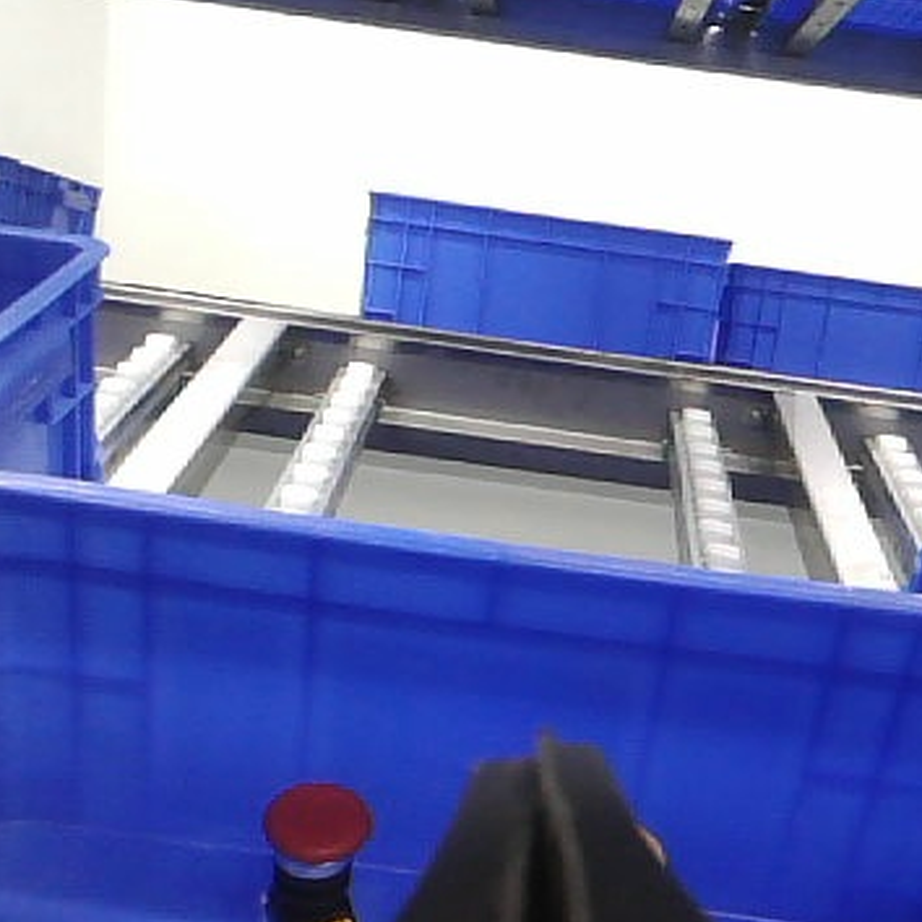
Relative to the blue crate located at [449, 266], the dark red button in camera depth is closer.
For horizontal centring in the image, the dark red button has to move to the right.
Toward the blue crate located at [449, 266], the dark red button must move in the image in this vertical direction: up.
